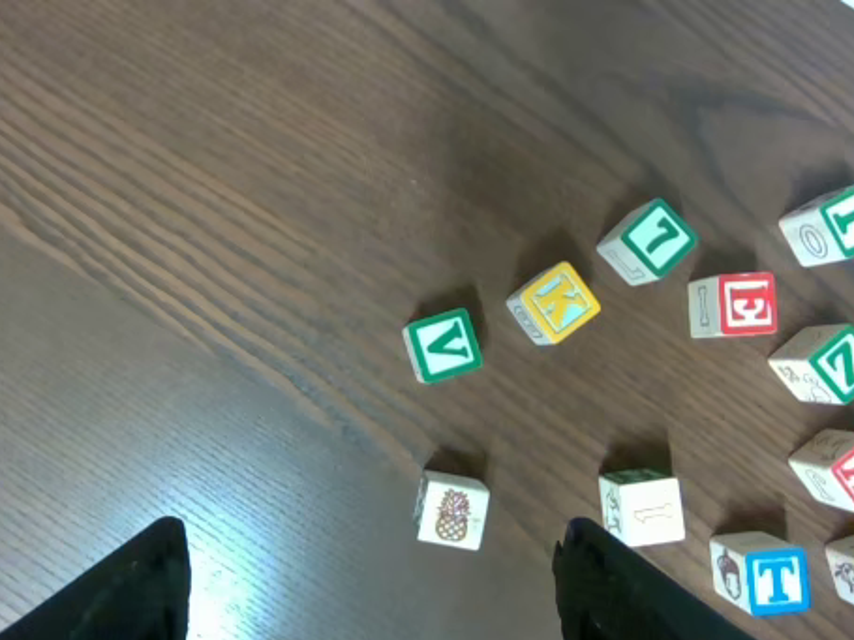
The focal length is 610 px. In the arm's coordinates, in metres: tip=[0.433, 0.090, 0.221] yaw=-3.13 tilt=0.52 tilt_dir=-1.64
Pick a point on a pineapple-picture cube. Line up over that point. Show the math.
Pineapple-picture cube: pixel (453, 496)
Spot straight below the gripper: (344, 429)
Offset right in the image ≈ 0.053 m
Offset up in the image ≈ -0.029 m
Image right, in the arm's axes = (cos(yaw), sin(yaw)) = (cos(-3.13), sin(-3.13)) = (-1.000, -0.012)
Image up, in the arm's axes = (-sin(yaw), cos(yaw)) = (0.012, -1.000)
Move = offset right · image right + offset up · image up = 0.053 · (-1.000, -0.012) + (-0.029) · (0.012, -1.000) = (-0.053, 0.028) m
Target = tip + move = (0.433, 0.090) + (-0.053, 0.028) = (0.380, 0.118) m
Length of the move = √((-0.053)² + 0.028²) = 0.060 m
Already lined up (within 0.02 m)? 0.060 ≥ 0.02, so no
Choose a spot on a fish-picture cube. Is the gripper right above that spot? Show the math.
Fish-picture cube: pixel (554, 306)
Spot straight below the gripper: (344, 429)
Offset right in the image ≈ 0.102 m
Offset up in the image ≈ 0.063 m
Image right, in the arm's axes = (cos(yaw), sin(yaw)) = (cos(-3.13), sin(-3.13)) = (-1.000, -0.012)
Image up, in the arm's axes = (-sin(yaw), cos(yaw)) = (0.012, -1.000)
Move = offset right · image right + offset up · image up = 0.102 · (-1.000, -0.012) + 0.063 · (0.012, -1.000) = (-0.101, -0.064) m
Target = tip + move = (0.433, 0.090) + (-0.101, -0.064) = (0.332, 0.026) m
Length of the move = √((-0.101)² + (-0.064)²) = 0.120 m
Lined up (within 0.02 m)? 0.120 ≥ 0.02, so no
